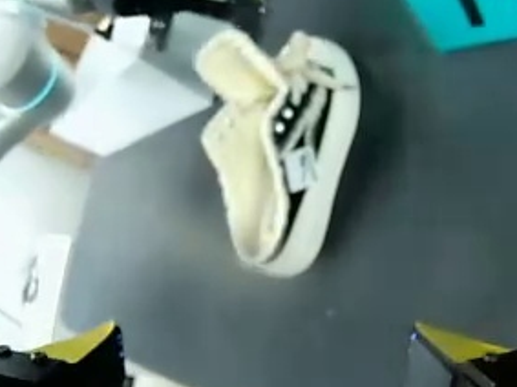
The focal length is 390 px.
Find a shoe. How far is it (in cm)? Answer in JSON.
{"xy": [276, 141], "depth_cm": 32.3}
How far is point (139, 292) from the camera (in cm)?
53.5
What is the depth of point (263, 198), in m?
0.35
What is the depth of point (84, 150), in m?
1.48
